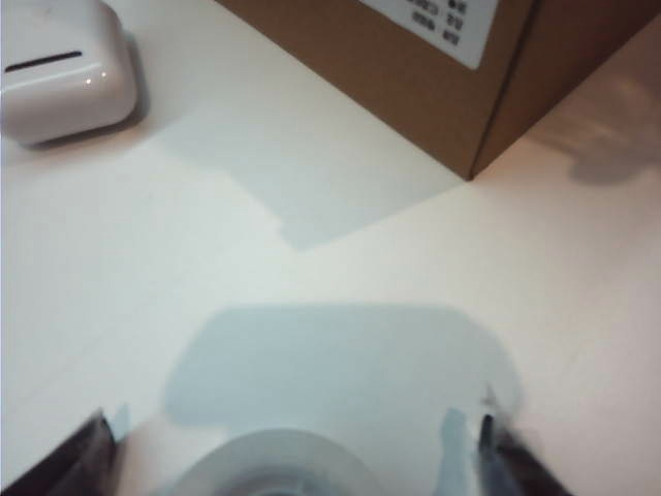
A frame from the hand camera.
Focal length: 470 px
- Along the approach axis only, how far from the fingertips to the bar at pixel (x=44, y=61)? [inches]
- In the gripper's forward direction, the gap from the tips to the bar at pixel (x=44, y=61) measures 2.8 inches.
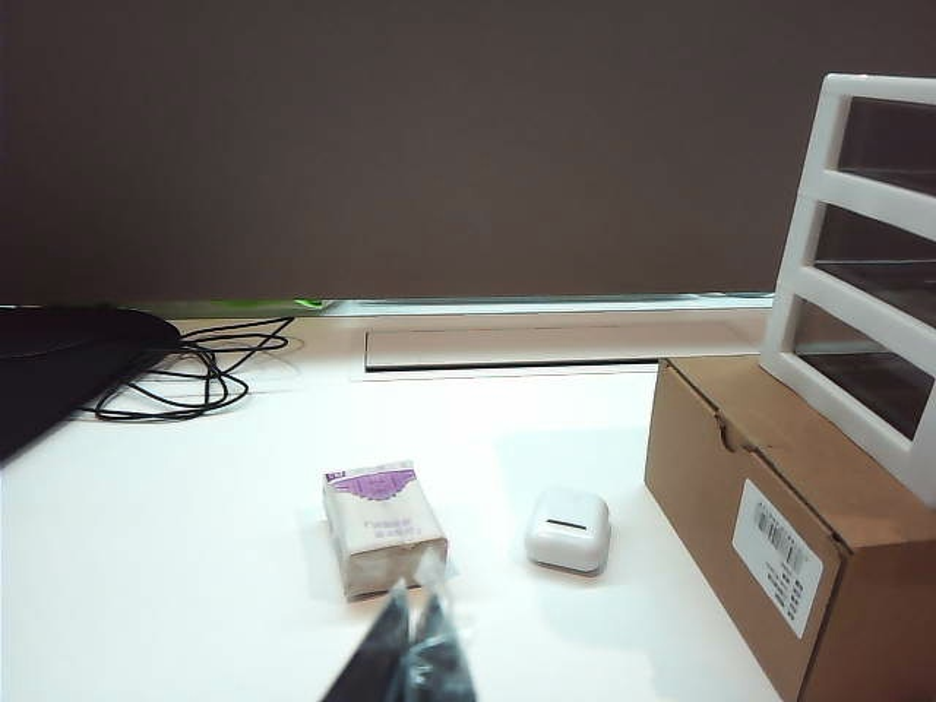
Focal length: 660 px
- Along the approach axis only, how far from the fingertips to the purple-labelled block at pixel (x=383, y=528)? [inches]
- In the gripper's forward direction, the gap from the tips to the purple-labelled block at pixel (x=383, y=528) measures 7.4 inches.
